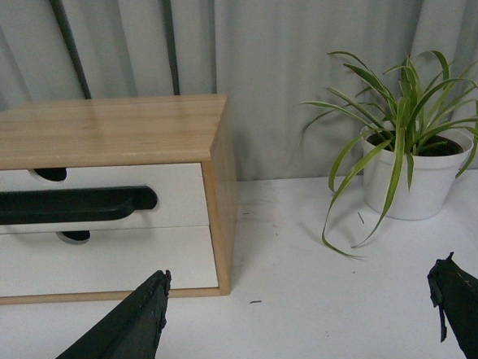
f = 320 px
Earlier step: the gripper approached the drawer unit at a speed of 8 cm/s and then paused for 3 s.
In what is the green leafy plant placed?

The plant is placed in a white pot.

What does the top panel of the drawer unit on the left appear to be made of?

Light brown wood

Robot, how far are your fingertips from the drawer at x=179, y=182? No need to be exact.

Something like 265 mm.

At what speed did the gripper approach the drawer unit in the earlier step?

8 cm/s

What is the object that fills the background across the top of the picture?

It is a grey curtain.

